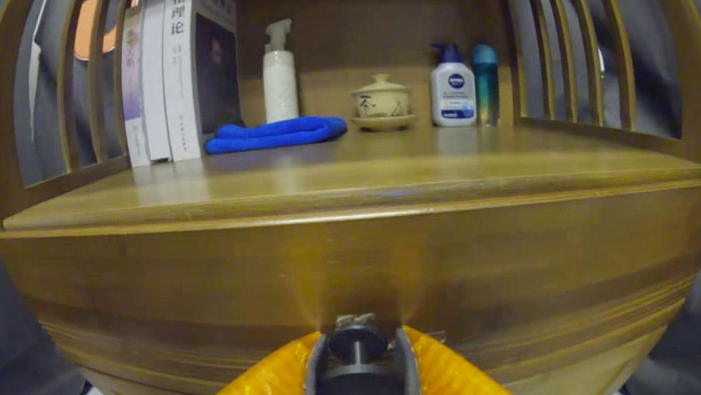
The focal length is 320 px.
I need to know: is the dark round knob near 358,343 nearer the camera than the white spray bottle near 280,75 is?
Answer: yes
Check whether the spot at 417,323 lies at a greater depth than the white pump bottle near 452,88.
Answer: no
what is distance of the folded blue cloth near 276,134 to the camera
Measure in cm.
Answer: 32.4 centimetres
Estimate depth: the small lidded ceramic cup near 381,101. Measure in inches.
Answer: 14.7 inches
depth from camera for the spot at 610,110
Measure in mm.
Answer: 235 millimetres
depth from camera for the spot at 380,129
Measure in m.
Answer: 0.388 metres
